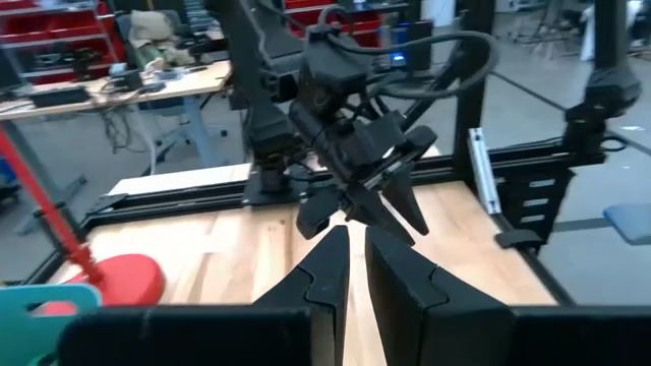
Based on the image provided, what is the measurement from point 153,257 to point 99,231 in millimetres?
171

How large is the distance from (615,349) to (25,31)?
5198 mm

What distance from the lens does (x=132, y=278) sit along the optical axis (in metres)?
0.47

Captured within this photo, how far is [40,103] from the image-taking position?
1770 millimetres

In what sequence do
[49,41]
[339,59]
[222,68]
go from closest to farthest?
1. [339,59]
2. [222,68]
3. [49,41]

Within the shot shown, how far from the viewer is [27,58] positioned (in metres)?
3.72

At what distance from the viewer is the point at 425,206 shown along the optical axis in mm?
582

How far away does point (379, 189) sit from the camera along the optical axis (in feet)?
1.23

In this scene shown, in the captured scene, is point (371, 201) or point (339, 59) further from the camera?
point (371, 201)

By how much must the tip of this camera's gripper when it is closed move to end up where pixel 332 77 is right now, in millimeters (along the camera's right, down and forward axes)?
(-7, -119, 195)

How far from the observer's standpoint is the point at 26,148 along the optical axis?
2223 millimetres

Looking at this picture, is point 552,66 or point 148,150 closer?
point 148,150

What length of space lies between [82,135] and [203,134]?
2111 millimetres

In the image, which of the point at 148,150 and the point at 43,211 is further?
the point at 148,150

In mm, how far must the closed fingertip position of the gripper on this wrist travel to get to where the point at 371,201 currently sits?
241

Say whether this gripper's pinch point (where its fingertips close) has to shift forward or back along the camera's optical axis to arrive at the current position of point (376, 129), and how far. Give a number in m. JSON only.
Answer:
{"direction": "forward", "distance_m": 0.204}

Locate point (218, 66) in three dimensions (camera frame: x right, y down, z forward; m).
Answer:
(-0.731, -0.794, 2.180)

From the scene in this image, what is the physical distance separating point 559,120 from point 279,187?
2940 millimetres

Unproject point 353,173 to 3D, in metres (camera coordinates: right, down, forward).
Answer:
(0.026, -0.013, 0.347)

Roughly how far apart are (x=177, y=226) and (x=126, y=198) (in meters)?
0.17

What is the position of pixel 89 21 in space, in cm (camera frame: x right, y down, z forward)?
(-262.9, -180.5, 358.0)

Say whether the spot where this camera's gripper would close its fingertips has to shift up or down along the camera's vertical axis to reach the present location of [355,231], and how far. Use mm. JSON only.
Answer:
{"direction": "down", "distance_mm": 56}

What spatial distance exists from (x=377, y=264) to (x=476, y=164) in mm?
549

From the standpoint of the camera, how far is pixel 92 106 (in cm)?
174.7

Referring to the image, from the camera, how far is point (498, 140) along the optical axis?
252.3cm

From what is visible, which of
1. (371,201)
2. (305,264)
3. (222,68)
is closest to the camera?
(305,264)

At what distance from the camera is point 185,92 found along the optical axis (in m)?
1.79
